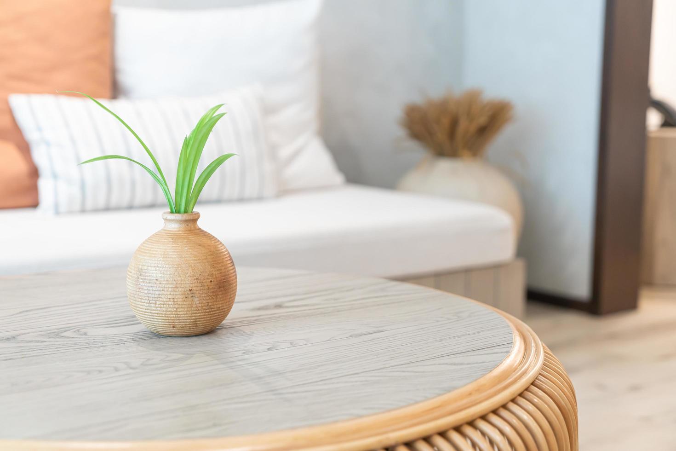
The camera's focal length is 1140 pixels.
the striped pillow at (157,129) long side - 0.5 meters
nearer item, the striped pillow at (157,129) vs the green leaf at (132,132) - the green leaf
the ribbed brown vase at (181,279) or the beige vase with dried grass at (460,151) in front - the ribbed brown vase
